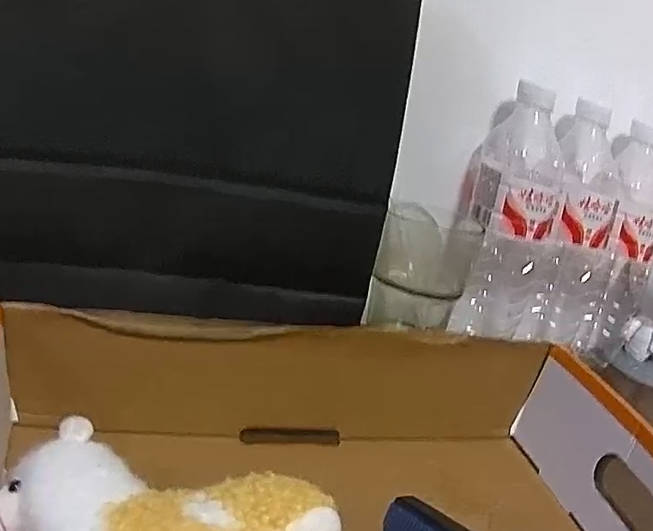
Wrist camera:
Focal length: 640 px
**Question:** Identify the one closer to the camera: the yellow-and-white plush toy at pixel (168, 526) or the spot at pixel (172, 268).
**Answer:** the yellow-and-white plush toy at pixel (168, 526)

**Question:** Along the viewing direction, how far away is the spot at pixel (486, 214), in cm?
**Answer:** 50.9 cm

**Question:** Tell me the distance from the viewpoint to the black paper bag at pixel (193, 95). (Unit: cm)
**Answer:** 35.9 cm

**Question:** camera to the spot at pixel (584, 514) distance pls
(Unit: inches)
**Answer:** 13.0 in

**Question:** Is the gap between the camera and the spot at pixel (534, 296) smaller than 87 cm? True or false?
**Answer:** true

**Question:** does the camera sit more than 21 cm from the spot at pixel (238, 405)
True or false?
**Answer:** true

